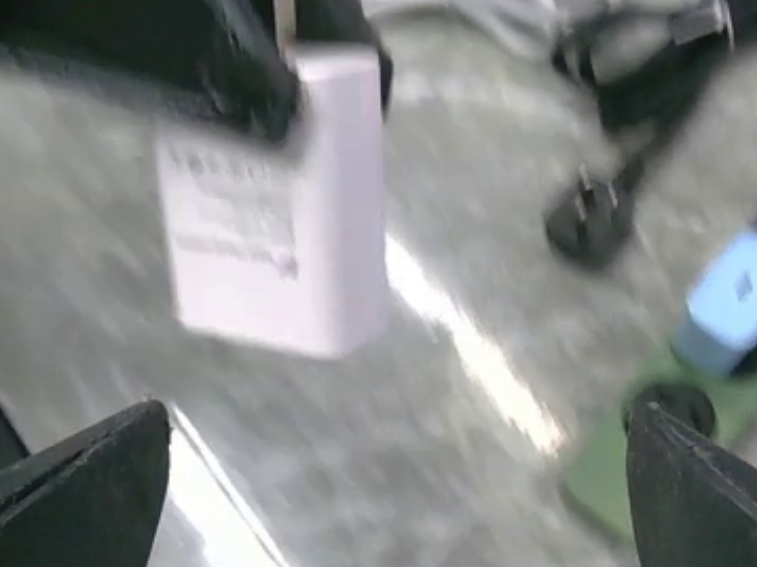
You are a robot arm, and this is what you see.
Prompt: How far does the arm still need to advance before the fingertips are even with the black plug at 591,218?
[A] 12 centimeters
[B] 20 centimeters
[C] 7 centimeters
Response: [B]

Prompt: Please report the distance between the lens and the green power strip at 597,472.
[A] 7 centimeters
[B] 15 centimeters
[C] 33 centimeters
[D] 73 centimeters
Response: [C]

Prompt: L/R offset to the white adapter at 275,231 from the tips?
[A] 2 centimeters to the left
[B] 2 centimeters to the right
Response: [A]

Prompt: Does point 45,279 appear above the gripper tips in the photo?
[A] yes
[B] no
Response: [A]

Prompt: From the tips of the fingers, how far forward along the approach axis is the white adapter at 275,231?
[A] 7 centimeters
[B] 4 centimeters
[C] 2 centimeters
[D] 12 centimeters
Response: [B]

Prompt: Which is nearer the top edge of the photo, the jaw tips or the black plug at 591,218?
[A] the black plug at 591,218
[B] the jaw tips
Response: [A]

